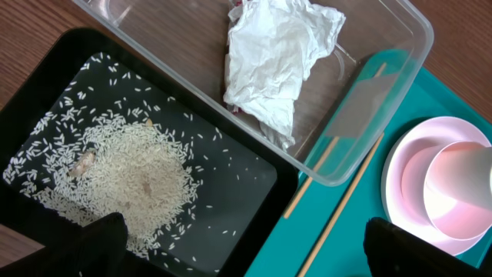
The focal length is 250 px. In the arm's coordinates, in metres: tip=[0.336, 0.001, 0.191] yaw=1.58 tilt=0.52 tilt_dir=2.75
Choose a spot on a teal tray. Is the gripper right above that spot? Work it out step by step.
Teal tray: pixel (431, 101)
Going straight down, the gripper lands at: (208, 171)
Offset right in the picture ≈ 0.308 m
Offset up in the picture ≈ 0.094 m
Picture right, in the arm's axes = (cos(yaw), sin(yaw)) = (cos(1.58), sin(1.58)) = (-0.009, 1.000)
Picture up, in the arm's axes = (-sin(yaw), cos(yaw)) = (-1.000, -0.009)
Move = offset right · picture right + offset up · picture up = 0.308 · (-0.009, 1.000) + 0.094 · (-1.000, -0.009) = (-0.097, 0.307) m
Goal = tip + move = (0.336, 0.001) + (-0.097, 0.307) = (0.239, 0.308) m
Length of the move = √((-0.097)² + 0.307²) = 0.322 m
Lined up (within 0.02 m)? 0.322 ≥ 0.02, so no
